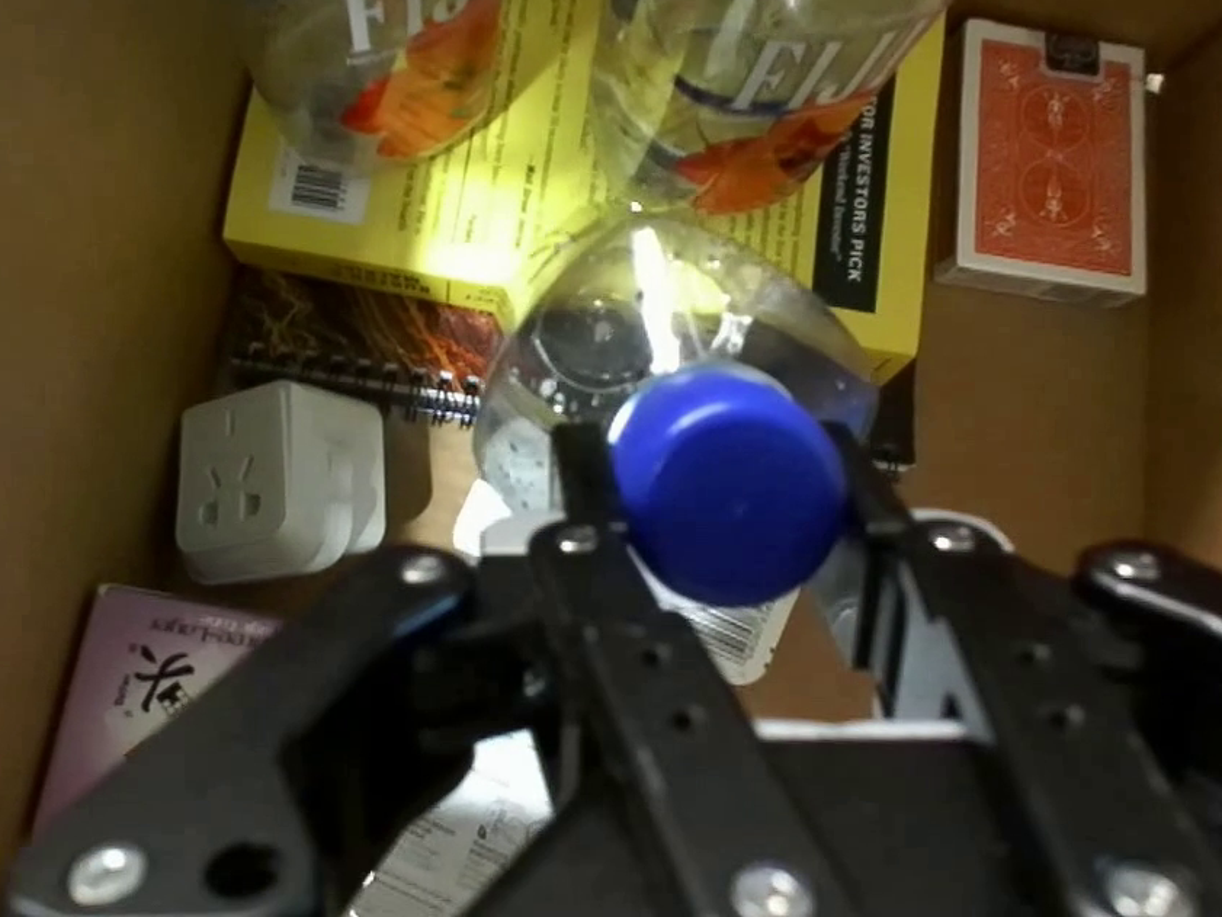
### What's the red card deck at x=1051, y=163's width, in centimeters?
About 6.4 cm.

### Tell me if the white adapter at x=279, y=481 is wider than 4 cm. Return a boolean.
True

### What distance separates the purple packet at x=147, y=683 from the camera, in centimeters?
I'd say 25.7 cm.

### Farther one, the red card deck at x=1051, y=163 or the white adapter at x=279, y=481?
That would be the red card deck.

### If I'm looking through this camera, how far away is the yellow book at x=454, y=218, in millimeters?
Its depth is about 309 mm.

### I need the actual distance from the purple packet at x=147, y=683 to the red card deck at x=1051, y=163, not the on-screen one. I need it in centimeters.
Approximately 31.4 cm.

